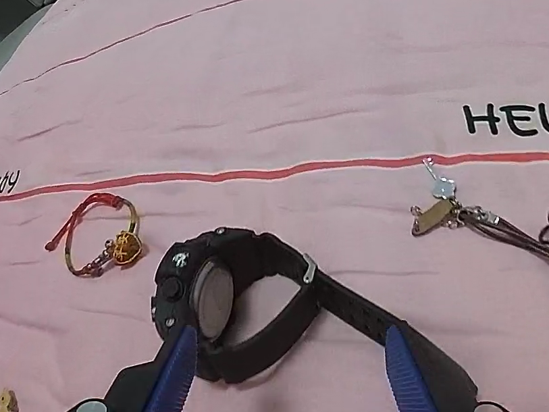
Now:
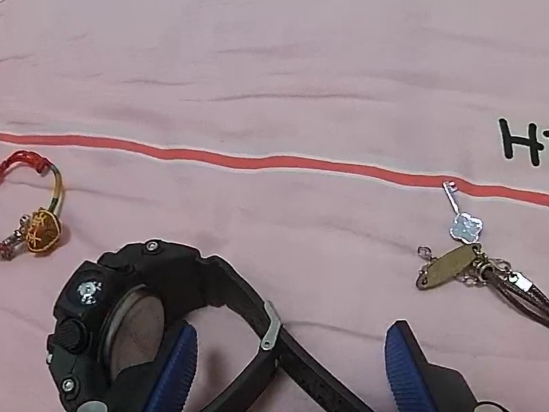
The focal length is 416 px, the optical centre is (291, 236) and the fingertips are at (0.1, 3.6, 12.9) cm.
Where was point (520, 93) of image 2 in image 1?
[481, 82]
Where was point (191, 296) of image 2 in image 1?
[252, 266]
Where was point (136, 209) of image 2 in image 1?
[201, 220]
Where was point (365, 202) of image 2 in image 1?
[368, 184]
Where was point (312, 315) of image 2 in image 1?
[339, 265]
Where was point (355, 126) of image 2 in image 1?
[354, 133]
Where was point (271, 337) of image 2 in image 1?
[309, 274]
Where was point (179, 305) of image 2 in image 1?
[244, 274]
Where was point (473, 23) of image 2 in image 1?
[438, 35]
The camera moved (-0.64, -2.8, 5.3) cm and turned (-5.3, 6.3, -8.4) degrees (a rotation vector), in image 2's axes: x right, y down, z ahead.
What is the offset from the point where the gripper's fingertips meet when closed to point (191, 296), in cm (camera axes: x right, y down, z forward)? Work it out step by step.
Match in image 1: (252, 266)
Lens distortion: small
With the camera's turn undone = (252, 266) rotated by (5.3, -6.3, 8.4) degrees = (204, 218)
Shift in y = 218 - 296 = -78 px
Pixels from centre = 218 - 236 = -18 px
Depth = (focal length * move down - pixels from centre * move ahead) / shift = (416 * (-2.8) - (-18) * 5.3) / (-78) = (-1164.8 - (-95.4)) / (-78) = -1069.4 / (-78) = 13.7 cm
Right of the camera = (x - centre x) * depth / focal length = (191 - 291) * 13.7 / 416 = -3.3 cm
Down from the camera = (y - centre y) * depth / focal length = (296 - 236) * 13.7 / 416 = 2.0 cm
From the fingertips = (right, down, depth) - fingertips = (-3.3, 2.0, 13.7) - (0.1, 3.6, 12.9) = (-3.4, -1.6, 0.8) cm
Between the fingers? maybe
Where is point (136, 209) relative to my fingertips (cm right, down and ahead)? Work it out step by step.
Match in image 1: (201, 220)
Lens distortion: small
With the camera's turn undone = (201, 220) rotated by (5.3, -6.3, 8.4) degrees = (157, 163)
Shift in y = 163 - 209 = -46 px
Pixels from centre = 163 - 236 = -73 px
Depth = (focal length * move down - pixels from centre * move ahead) / shift = (416 * (-2.8) - (-73) * 5.3) / (-46) = (-1164.8 - (-386.9)) / (-46) = -777.9 / (-46) = 16.9 cm
Right of the camera ≈ -6.6 cm
Down from the camera ≈ -1.1 cm
From the fingertips = (right, down, depth) - fingertips = (-6.6, -1.1, 16.9) - (0.1, 3.6, 12.9) = (-6.7, -4.7, 4.0) cm
Between the fingers? no
